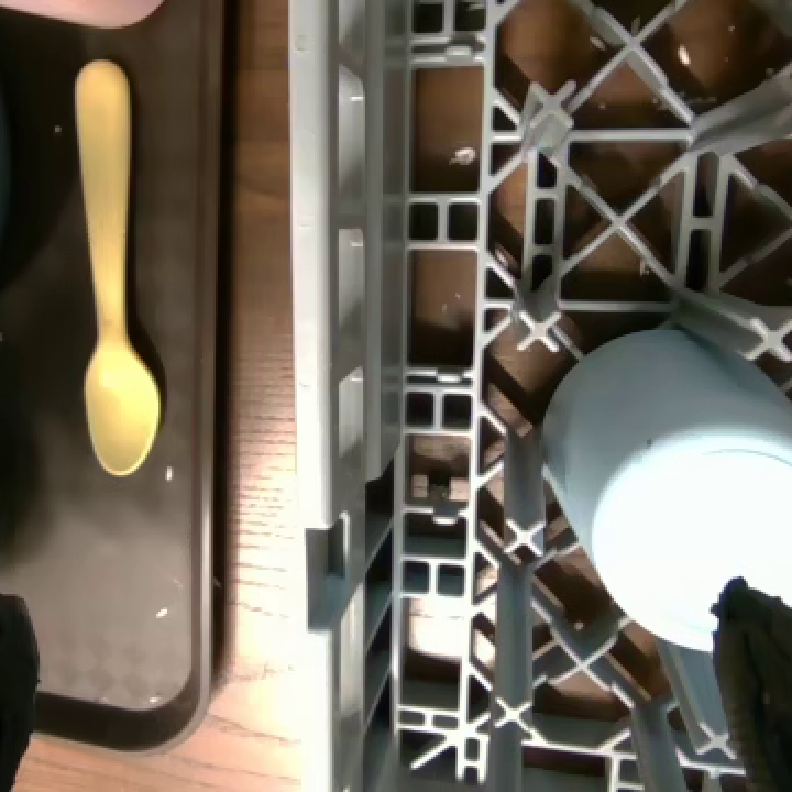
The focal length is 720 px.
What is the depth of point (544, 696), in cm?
29.2
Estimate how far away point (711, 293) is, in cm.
21.7
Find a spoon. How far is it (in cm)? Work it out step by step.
Pixel: (119, 394)
Endpoints: (111, 62), (125, 473)
Apparent size = √((125 - 111)² + (473 - 62)²) = 411 px
Real size ≈ 16.0 cm
Distance = focal length × real size / apparent size = 720 × 16.0 / 411 = 28.0 cm
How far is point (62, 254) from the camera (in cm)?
29.0
